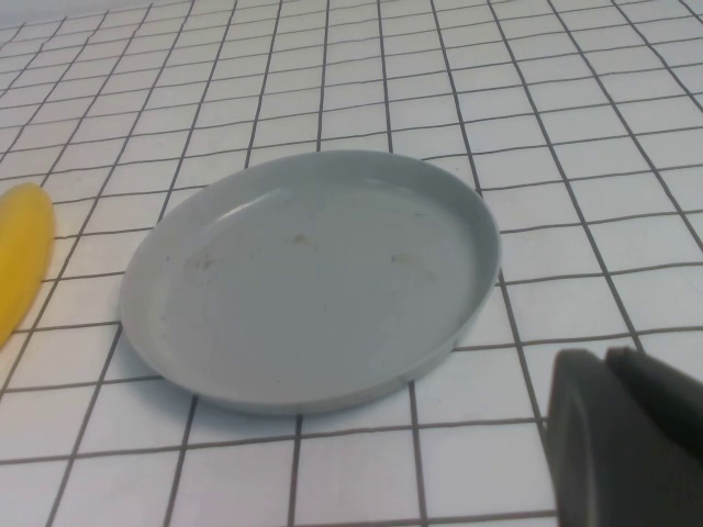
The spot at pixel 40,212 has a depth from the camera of 37.9 cm.
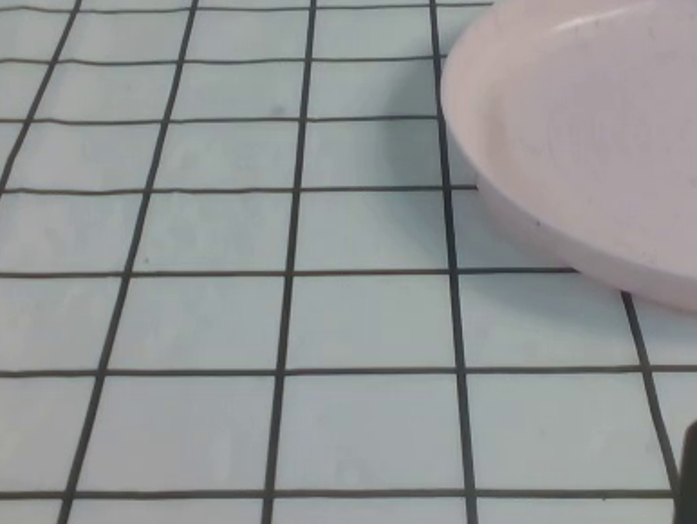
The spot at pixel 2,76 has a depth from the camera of 40.9 cm.
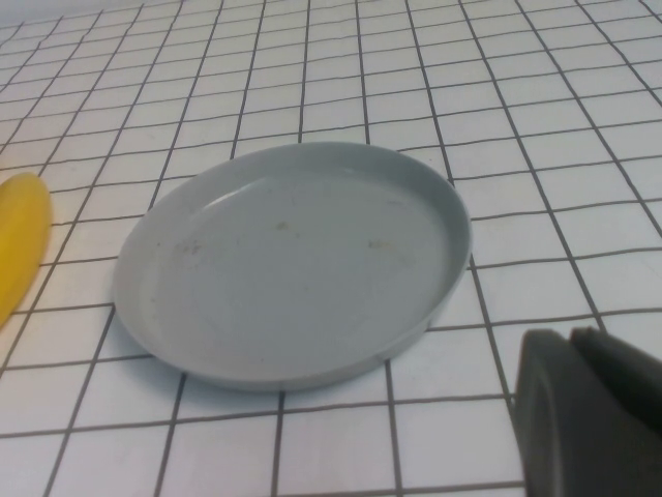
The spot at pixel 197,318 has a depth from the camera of 31.7 cm.
